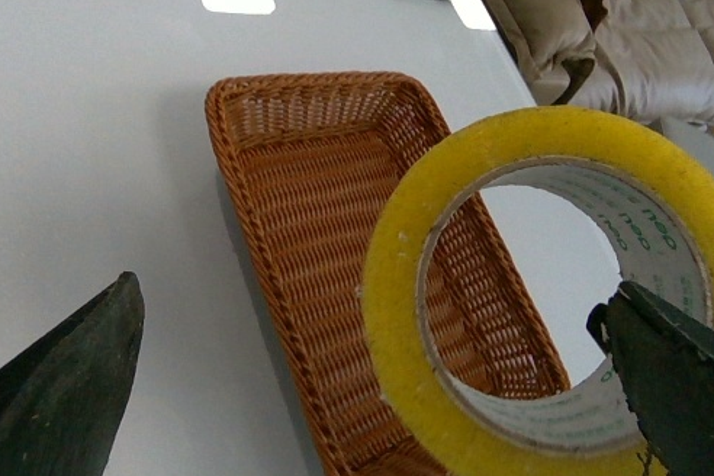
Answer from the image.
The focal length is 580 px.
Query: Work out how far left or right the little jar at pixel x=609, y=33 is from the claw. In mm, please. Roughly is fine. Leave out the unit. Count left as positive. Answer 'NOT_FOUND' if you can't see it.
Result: NOT_FOUND
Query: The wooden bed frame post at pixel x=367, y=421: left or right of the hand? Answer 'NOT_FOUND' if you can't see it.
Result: NOT_FOUND
Query: Find the tape. Give the pixel, then the depth in mm. Answer 'NOT_FOUND' if you can't see it.
Result: x=402, y=299, 142 millimeters
Query: find the forward offset of the basket at pixel x=289, y=169 from the fingertips along the tool axis
In mm, please. Roughly is fine. Leave out the unit. Answer 'NOT_FOUND' if you can't see it.
Result: 376
